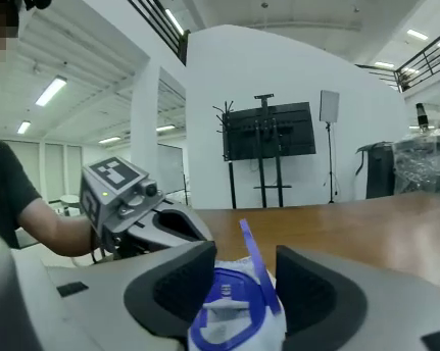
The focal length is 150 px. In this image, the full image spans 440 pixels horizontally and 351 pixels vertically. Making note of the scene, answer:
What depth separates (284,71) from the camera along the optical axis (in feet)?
6.142

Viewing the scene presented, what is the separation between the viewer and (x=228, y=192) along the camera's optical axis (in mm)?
2279

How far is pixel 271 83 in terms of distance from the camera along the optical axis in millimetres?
1951

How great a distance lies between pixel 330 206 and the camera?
1.389 ft

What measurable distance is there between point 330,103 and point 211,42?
7.257 feet

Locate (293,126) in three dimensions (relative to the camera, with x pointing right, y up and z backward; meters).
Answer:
(0.874, 0.603, -1.662)

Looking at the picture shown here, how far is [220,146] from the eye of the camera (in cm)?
226.5

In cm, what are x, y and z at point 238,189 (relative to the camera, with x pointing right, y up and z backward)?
(25.7, -19.7, -217.4)

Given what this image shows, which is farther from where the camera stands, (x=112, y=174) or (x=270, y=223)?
(x=270, y=223)

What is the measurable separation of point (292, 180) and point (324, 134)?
2.690 feet

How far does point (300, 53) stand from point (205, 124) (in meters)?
1.884

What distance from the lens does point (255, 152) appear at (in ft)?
6.065

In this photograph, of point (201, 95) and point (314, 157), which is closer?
point (314, 157)

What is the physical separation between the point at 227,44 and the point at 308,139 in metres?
2.067

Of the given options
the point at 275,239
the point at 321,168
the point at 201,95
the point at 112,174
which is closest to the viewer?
the point at 112,174

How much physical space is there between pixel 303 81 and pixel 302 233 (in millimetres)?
2364

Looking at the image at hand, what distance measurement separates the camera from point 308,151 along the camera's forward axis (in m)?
1.632

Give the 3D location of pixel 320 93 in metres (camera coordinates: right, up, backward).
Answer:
(1.408, 1.201, -1.754)

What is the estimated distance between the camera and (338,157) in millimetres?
1765

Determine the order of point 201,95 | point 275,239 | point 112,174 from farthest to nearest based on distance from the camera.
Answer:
1. point 201,95
2. point 275,239
3. point 112,174

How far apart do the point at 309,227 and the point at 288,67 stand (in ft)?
8.058

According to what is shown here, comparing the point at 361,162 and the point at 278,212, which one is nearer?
the point at 278,212

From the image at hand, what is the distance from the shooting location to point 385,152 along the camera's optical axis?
3.348 feet
